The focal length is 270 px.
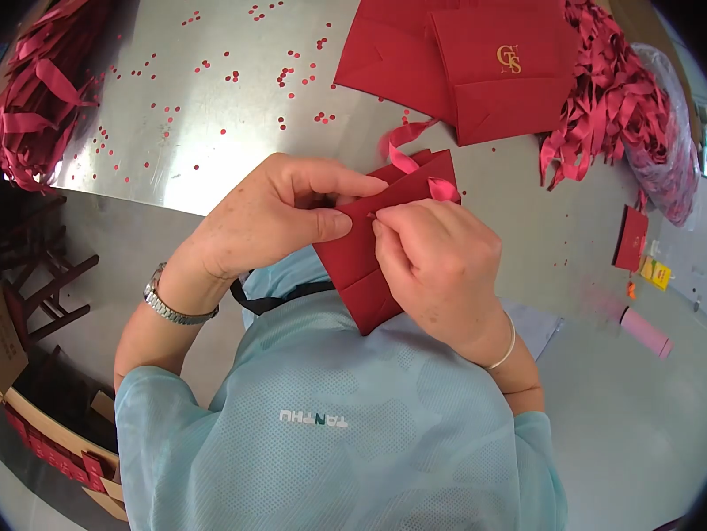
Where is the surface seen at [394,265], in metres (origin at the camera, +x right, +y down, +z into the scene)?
(0.028, 0.000, 0.181)

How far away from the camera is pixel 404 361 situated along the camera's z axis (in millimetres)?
201

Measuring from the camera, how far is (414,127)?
0.721ft

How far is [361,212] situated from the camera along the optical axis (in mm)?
191

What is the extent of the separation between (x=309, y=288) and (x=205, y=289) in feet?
0.52

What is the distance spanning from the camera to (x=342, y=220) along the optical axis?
18.2 cm

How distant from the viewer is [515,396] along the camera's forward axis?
0.23 meters

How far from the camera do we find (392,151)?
0.709 feet

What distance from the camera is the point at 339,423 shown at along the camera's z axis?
0.502 feet

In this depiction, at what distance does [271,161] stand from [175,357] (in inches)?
7.59

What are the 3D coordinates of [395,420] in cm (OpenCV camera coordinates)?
(3.0, 10.7, 16.5)

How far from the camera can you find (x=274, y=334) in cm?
26.5

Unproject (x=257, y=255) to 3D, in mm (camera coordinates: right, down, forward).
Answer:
(-56, -6, 152)

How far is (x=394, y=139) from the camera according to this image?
8.50 inches
